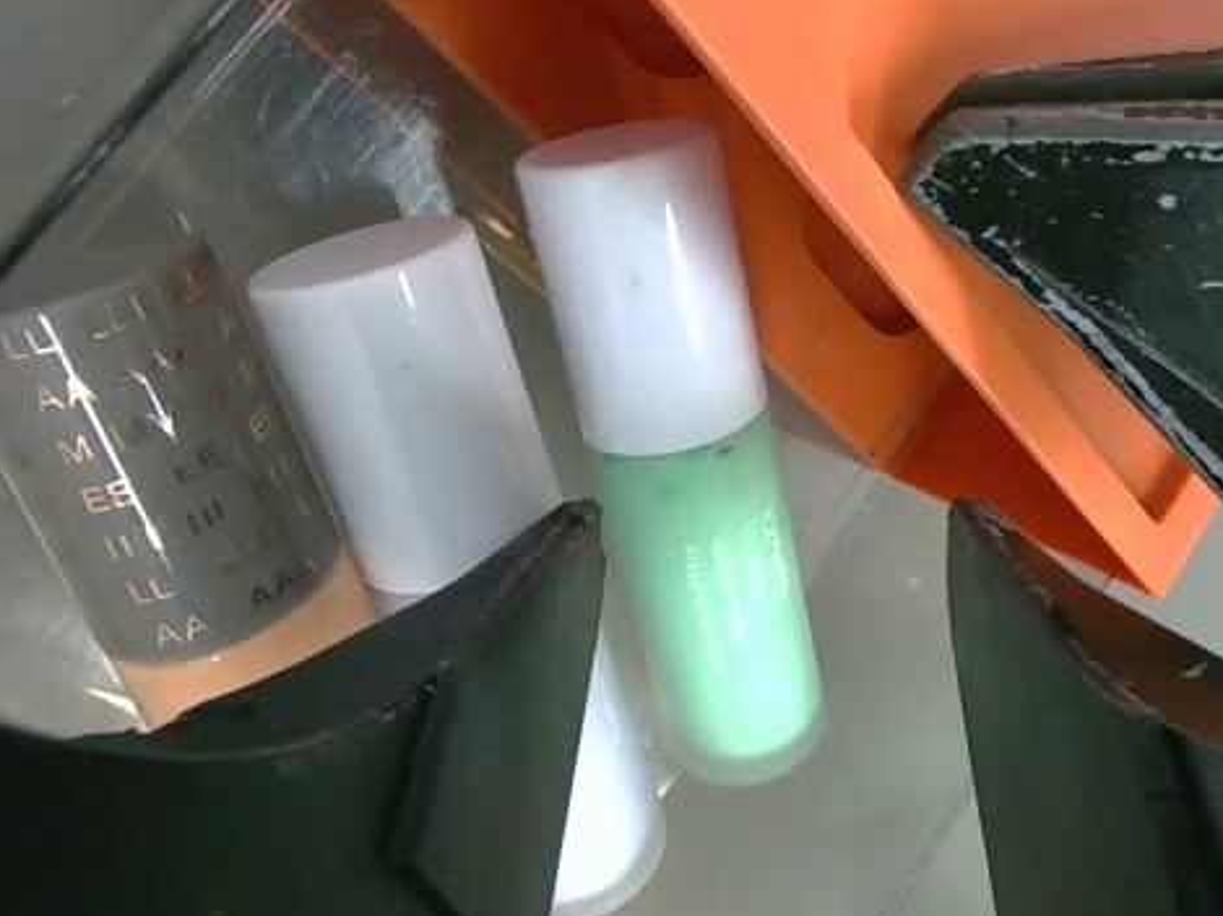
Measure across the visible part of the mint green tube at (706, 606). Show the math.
Physical span ≈ 2.8 cm
Edges: (639, 620), (800, 589)
Span in pixels = √((800 - 639)² + (620 - 589)²) = 164 px
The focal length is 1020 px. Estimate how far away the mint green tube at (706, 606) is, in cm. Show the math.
Depth = focal length · physical span / span in pixels = 1020 · 2.8 / 164 = 17.4 cm
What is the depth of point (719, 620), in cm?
16.7
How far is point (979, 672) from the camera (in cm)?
11.6
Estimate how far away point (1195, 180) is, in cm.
10.6
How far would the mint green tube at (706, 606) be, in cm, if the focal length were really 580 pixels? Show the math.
Depth = focal length · physical span / span in pixels = 580 · 2.8 / 164 = 9.9 cm
